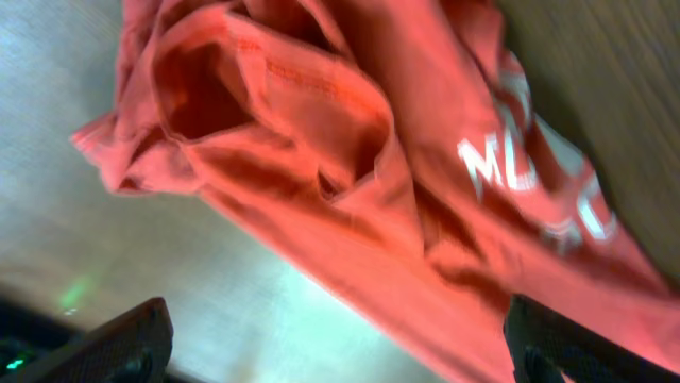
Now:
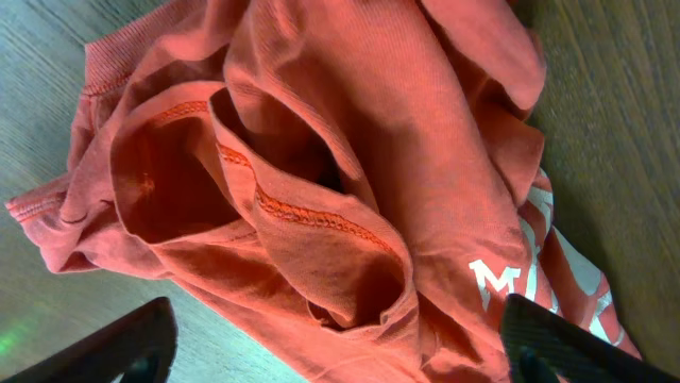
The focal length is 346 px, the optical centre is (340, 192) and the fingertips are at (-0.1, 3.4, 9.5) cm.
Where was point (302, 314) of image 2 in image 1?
[318, 213]
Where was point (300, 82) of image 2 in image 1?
out of view
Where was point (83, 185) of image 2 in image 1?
[131, 107]
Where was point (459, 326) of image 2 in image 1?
[458, 218]
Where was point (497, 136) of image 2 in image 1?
[461, 15]
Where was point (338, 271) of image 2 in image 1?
[336, 136]
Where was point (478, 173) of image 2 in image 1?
[446, 46]
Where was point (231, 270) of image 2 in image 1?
[255, 175]
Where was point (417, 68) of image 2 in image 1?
out of view
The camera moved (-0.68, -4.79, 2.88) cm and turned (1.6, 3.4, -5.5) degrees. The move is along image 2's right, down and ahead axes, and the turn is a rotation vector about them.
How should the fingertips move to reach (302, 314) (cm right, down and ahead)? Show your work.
Match in image 1: (318, 213)
Lens distortion: small
With the camera's turn undone = (318, 213) rotated by (-1.6, -3.4, 5.5) degrees = (295, 220)
Shift in y = 220 - 314 = -94 px
Pixels from centre = 220 - 192 = 28 px
Depth = (focal length * move down - pixels from centre * move ahead) / shift = (346 * (-4.79) - 28 * 2.88) / (-94) = (-1657.34 - 80.64) / (-94) = -1737.98 / (-94) = 18.5 cm
Right of the camera = (x - centre x) * depth / focal length = (302 - 340) * 18.5 / 346 = -2.0 cm
Down from the camera = (y - centre y) * depth / focal length = (314 - 192) * 18.5 / 346 = 6.5 cm
From the fingertips = (right, down, depth) - fingertips = (-2.0, 6.5, 18.5) - (-0.1, 3.4, 9.5) = (-1.9, 3.1, 9.0) cm
Between the fingers? no
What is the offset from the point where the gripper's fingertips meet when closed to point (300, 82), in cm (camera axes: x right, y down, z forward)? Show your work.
Match in image 1: out of view, so can't triangulate
Depth by eye: about 8.7 cm
Right of the camera = (x - centre x) * depth / focal length = (300 - 340) * 8.7 / 346 = -1.0 cm
Down from the camera = (y - centre y) * depth / focal length = (82 - 192) * 8.7 / 346 = -2.8 cm
From the fingertips = (right, down, depth) - fingertips = (-1.0, -2.8, 8.7) - (-0.1, 3.4, 9.5) = (-0.9, -6.2, -0.8) cm
Between the fingers? no
